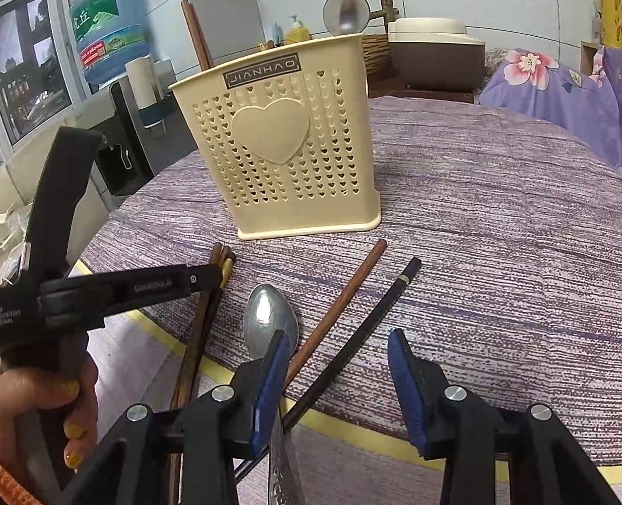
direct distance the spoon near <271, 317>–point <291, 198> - 10.4 centimetres
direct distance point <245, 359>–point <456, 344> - 13.0 centimetres
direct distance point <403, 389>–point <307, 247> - 16.8 centimetres
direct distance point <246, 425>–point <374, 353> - 10.9 centimetres
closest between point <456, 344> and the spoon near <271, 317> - point <456, 344>
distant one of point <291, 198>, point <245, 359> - point <291, 198>
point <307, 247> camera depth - 24.5 centimetres
